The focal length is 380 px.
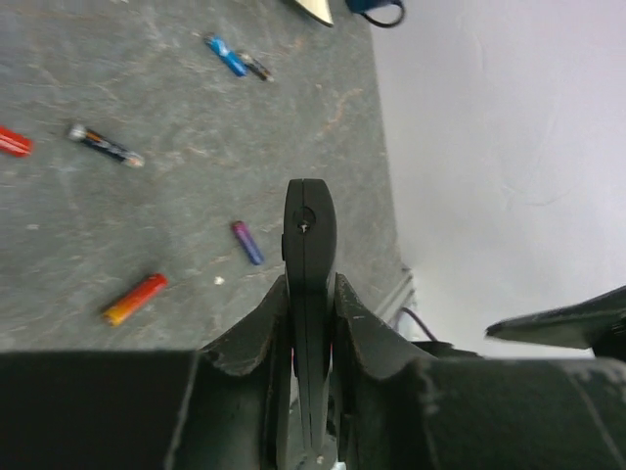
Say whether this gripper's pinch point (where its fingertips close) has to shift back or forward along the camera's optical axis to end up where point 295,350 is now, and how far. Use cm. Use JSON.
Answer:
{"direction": "back", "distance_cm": 3.3}

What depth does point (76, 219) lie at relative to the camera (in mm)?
210

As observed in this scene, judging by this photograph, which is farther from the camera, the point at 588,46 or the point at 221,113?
the point at 588,46

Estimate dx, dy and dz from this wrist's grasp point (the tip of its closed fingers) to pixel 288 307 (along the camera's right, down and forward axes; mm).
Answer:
(-7, 1, -39)

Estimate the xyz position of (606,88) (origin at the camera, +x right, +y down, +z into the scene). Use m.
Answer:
(0.425, -0.217, 0.560)

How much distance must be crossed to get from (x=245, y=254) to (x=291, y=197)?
235mm

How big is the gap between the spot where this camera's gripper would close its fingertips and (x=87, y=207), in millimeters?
149

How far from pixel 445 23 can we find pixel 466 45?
0.169ft

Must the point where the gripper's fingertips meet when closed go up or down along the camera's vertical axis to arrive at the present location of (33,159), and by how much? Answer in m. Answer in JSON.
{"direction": "up", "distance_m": 0.059}

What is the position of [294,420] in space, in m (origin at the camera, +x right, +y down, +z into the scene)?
(-0.024, 0.184, 0.381)

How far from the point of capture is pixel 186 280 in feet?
0.902

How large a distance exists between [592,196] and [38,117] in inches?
27.75

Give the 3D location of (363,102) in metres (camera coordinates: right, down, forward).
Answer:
(0.069, -0.209, 0.601)

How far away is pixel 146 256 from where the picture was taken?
247 millimetres

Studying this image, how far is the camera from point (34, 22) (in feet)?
0.647

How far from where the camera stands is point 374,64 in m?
0.660

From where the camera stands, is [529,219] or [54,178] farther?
[529,219]

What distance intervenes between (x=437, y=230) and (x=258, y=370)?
69.4 cm

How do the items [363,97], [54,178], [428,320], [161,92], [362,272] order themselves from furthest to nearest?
1. [428,320]
2. [363,97]
3. [362,272]
4. [161,92]
5. [54,178]

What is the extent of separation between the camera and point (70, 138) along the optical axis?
8.14 inches

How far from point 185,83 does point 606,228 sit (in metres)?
0.649

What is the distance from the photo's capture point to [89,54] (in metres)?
0.222

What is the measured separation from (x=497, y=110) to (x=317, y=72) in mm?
335

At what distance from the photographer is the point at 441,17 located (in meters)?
0.630

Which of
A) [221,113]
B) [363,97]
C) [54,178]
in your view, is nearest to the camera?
[54,178]

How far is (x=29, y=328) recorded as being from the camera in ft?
0.615

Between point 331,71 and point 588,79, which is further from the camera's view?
point 588,79
